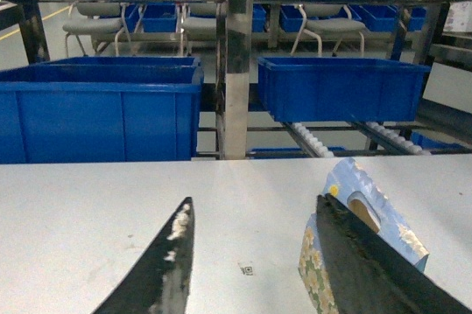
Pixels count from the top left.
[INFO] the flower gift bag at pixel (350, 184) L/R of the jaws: right
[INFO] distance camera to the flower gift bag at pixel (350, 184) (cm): 32
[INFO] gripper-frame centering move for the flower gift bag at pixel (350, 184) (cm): right by 10; down by 14
